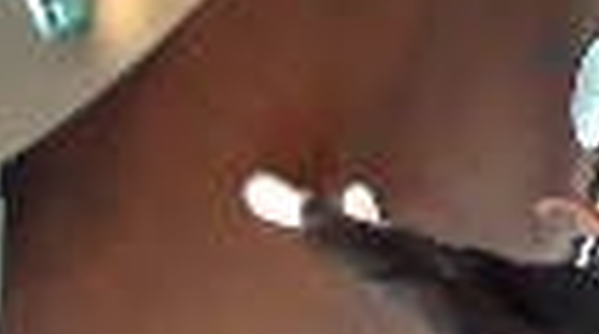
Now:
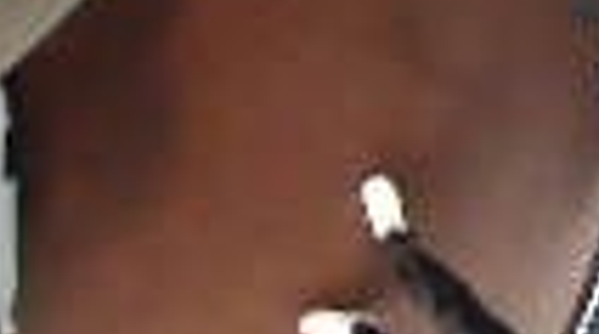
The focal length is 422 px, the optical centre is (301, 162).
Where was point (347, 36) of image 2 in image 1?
[329, 74]
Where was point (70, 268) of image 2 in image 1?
[53, 288]
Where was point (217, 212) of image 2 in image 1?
[199, 237]
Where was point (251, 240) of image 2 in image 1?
[230, 265]
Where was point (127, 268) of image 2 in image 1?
[108, 290]
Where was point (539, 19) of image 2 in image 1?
[508, 62]
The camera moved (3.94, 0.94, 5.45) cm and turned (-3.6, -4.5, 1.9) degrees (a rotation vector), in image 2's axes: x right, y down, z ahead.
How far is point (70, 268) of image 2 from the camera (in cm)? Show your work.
In image 1: (53, 288)
Lens distortion: too large to triangulate
Depth by eye ~ 99.8 cm
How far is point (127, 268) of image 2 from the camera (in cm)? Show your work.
In image 1: (108, 290)
Lens distortion: too large to triangulate
Depth by eye ~ 106.6 cm
